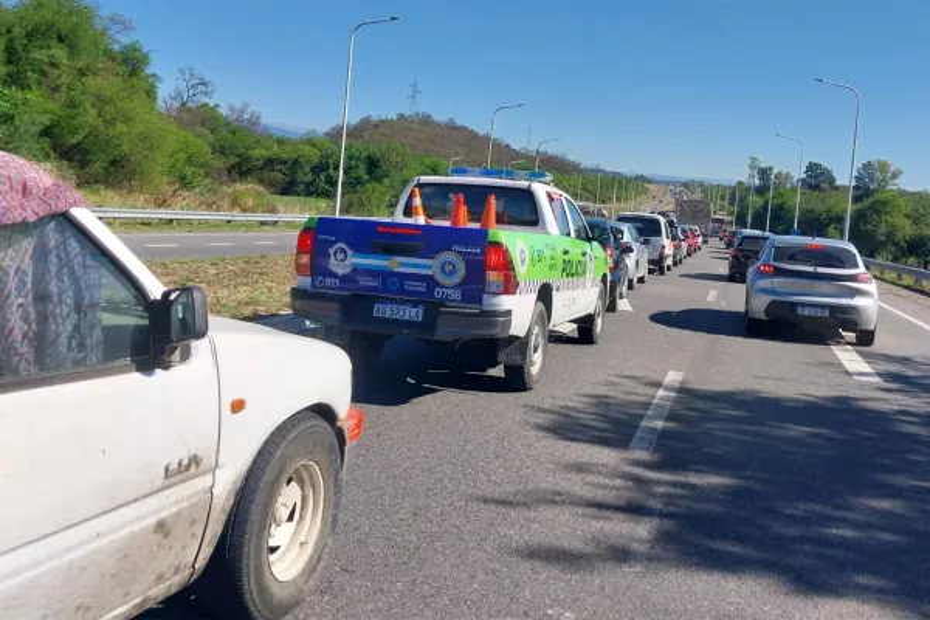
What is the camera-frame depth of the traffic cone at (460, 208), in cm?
952.3
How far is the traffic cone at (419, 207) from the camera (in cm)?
1005.1
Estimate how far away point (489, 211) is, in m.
9.305
